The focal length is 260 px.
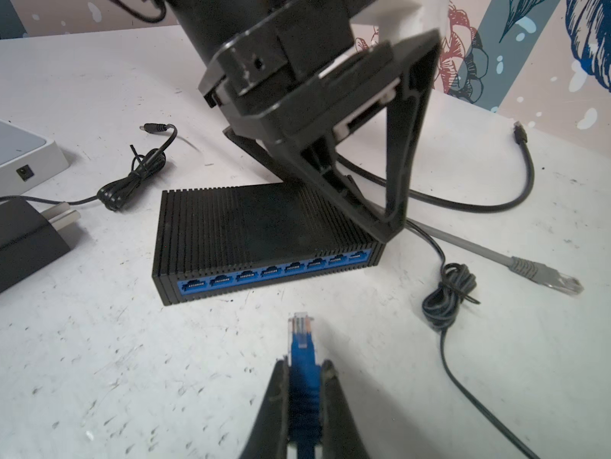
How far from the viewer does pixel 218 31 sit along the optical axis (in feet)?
0.31

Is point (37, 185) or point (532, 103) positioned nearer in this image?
point (37, 185)

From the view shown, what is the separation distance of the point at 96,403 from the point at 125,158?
0.622ft

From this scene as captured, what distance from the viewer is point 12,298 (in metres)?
0.14

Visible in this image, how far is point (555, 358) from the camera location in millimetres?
158

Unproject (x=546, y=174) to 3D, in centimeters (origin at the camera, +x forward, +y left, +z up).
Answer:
(30.5, -28.6, 6.1)

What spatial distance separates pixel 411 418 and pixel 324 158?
0.13 metres

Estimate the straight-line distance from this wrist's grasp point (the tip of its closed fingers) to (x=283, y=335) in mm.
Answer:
54

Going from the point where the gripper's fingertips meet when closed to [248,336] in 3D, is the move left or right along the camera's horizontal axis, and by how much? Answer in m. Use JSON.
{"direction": "left", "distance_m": 0.030}

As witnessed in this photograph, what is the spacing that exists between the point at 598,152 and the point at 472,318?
1.424ft

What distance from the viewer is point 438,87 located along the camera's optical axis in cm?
48.8

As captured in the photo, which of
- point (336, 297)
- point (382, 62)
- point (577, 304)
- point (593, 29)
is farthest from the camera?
point (593, 29)

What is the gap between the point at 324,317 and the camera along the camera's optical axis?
0.16 m

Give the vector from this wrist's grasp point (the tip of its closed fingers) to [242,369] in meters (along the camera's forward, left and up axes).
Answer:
(0.039, 0.031, -0.018)

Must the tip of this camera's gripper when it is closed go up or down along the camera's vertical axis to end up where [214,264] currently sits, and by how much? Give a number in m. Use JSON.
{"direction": "up", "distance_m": 0.031}

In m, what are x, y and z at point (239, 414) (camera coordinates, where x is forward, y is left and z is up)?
(0.121, 0.031, -0.081)

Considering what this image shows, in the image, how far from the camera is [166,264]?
138mm

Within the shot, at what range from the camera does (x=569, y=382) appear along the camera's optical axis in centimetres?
15.0

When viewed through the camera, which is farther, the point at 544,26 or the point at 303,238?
the point at 544,26

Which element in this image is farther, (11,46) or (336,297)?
(11,46)

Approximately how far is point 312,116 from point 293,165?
0.01m

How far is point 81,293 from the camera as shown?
0.15m

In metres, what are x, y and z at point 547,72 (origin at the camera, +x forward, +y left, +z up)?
(0.391, -0.370, 0.224)

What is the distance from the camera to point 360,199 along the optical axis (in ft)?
0.34

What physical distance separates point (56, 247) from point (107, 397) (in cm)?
9.5

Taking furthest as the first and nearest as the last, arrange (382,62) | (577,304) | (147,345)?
1. (577,304)
2. (147,345)
3. (382,62)
